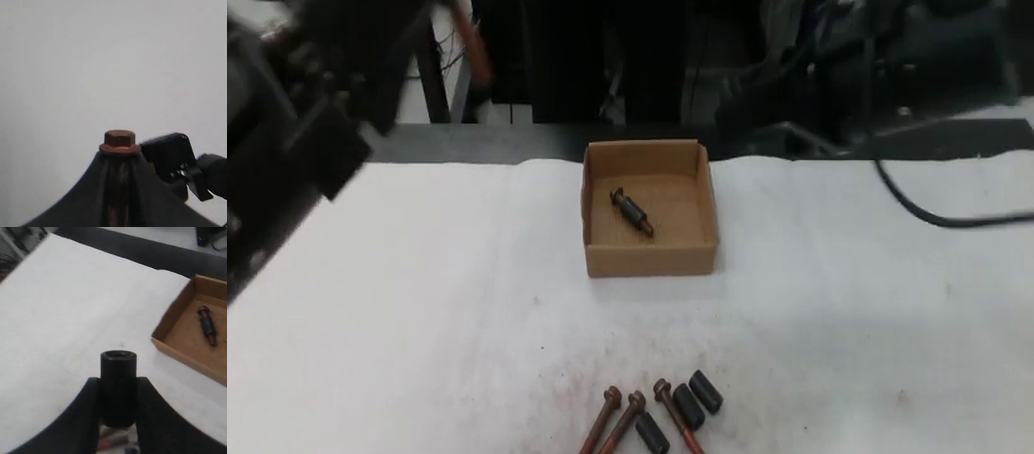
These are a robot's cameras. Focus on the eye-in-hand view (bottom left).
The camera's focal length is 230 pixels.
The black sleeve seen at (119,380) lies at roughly 10.6 centimeters from the camera.
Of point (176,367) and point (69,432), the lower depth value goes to point (69,432).
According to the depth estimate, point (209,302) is 43.4 centimeters from the camera.
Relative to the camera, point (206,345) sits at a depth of 39.5 centimeters.
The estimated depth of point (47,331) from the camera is 57.8 centimeters.
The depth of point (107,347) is 47.7 centimeters.
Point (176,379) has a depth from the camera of 38.7 centimeters.
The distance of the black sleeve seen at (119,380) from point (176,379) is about 30.2 centimeters.
